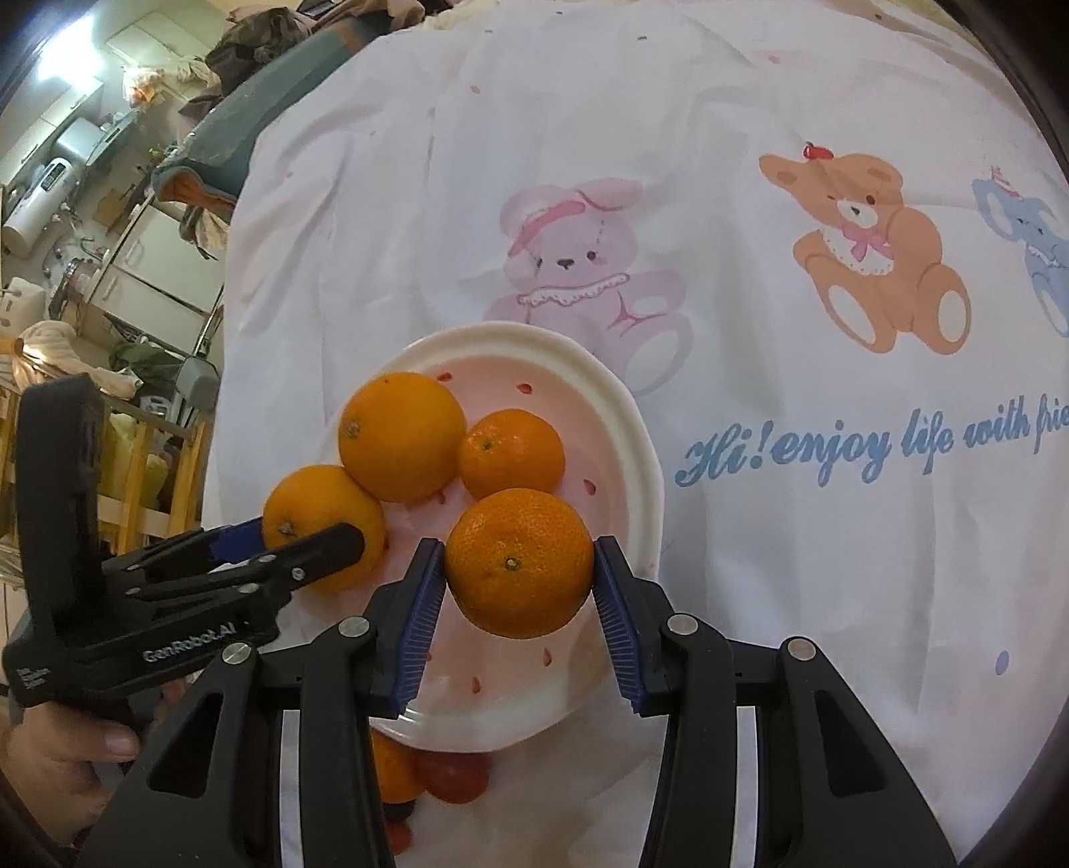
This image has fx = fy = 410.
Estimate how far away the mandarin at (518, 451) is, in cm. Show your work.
True span: about 4.3 cm
Opposite edges: (457, 457), (563, 448)
Apparent span = sqrt((563 - 457)^2 + (457 - 448)^2) = 106 px
Depth = focal length * true span / apparent span = 410 * 4.3 / 106 = 16.6 cm
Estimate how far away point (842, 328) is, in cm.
12.5
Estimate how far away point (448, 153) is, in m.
0.24
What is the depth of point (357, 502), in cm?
17.5
